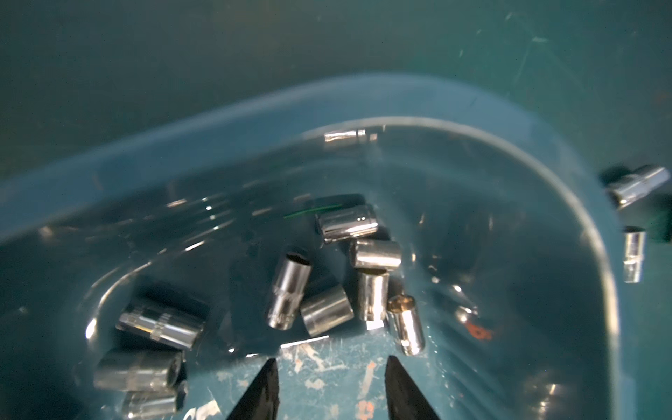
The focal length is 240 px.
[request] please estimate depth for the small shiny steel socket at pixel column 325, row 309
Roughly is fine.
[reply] 9 centimeters.
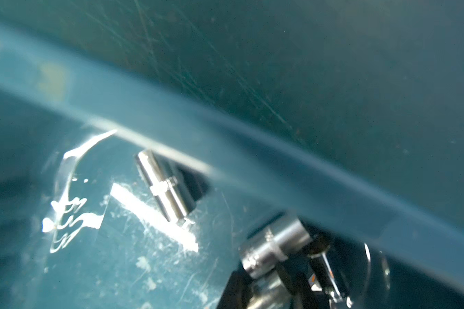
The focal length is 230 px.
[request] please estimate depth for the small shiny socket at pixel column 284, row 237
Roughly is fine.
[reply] 8 centimeters.
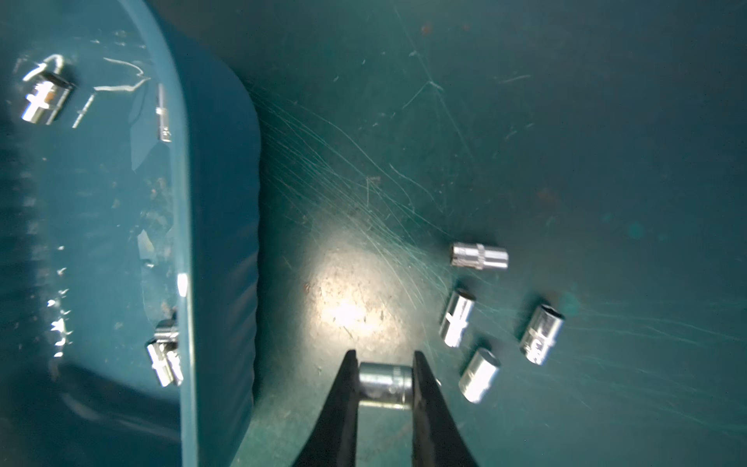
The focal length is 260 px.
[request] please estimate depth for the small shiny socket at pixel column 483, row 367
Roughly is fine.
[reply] 14 centimeters.
